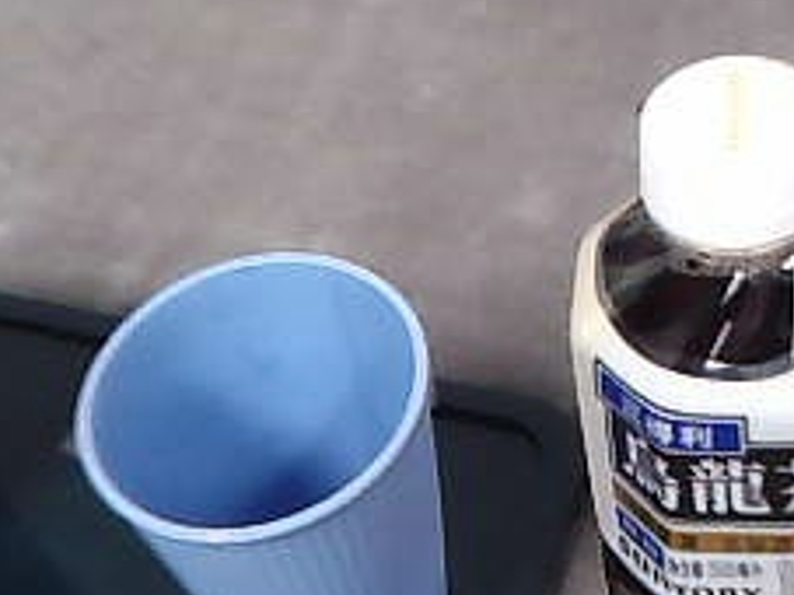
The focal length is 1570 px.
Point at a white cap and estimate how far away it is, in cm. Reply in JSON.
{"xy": [736, 155], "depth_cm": 25.3}
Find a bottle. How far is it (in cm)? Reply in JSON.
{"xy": [736, 323], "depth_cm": 26.7}
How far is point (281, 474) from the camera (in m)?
0.431
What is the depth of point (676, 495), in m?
0.292
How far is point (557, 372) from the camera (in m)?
0.485
